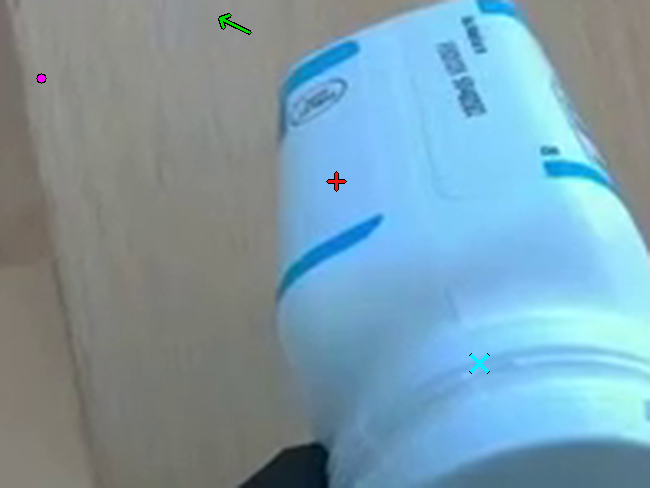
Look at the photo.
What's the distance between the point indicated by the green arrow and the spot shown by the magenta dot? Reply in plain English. The distance is about 31 mm.
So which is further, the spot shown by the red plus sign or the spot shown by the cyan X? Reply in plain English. The spot shown by the red plus sign is the farther one.
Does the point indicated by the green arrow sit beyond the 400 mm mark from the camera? No
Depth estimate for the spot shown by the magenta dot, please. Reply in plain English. Roughly 184 mm.
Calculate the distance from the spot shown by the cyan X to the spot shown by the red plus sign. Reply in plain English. Roughly 35 mm in a straight line.
